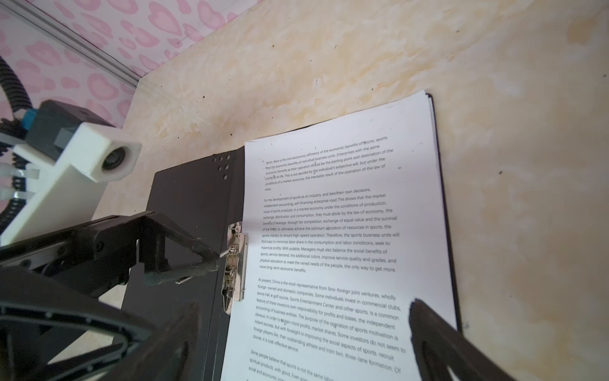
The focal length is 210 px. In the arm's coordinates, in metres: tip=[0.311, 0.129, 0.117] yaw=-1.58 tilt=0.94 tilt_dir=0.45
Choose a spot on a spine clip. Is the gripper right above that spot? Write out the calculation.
Spine clip: at (235, 260)
Spot straight below the gripper: (364, 294)
Gap right in the image ≈ -0.146 m
Gap up in the image ≈ 0.029 m
Image right, in the arm's axes = (cos(yaw), sin(yaw)) = (cos(-1.58), sin(-1.58)) = (-0.009, -1.000)
Image up, in the arm's axes = (-sin(yaw), cos(yaw)) = (1.000, -0.009)
Move = gap right × image right + gap up × image up = -0.146 × (-0.009, -1.000) + 0.029 × (1.000, -0.009) = (0.030, 0.146) m
Target = tip + move = (0.311, 0.129) + (0.030, 0.146) = (0.341, 0.275) m
Length of the move = √(0.030² + 0.146²) = 0.149 m
Lined up (within 0.02 m)? 0.149 ≥ 0.02, so no
